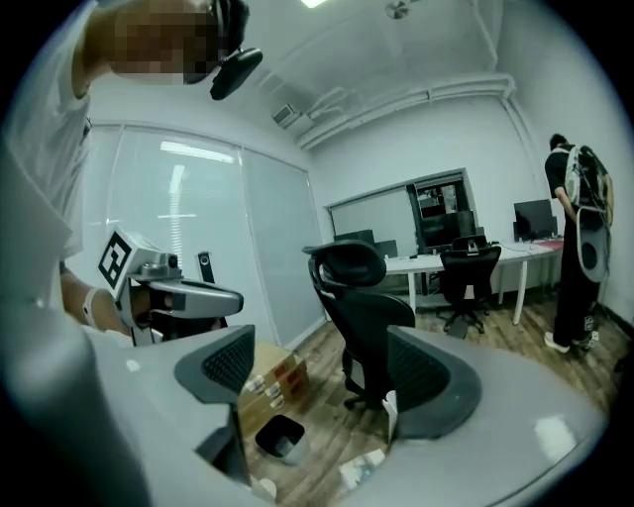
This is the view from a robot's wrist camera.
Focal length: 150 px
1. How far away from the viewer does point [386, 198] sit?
From the viewpoint of this photo, point [386, 198] is 2.10 meters away.
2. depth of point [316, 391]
Point [316, 391] is at a depth of 0.98 meters.
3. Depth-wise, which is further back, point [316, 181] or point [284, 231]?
Of point [316, 181] and point [284, 231], the one farther from the camera is point [316, 181].
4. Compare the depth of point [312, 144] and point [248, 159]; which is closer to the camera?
In the comparison between point [312, 144] and point [248, 159], the closer to the camera is point [248, 159].
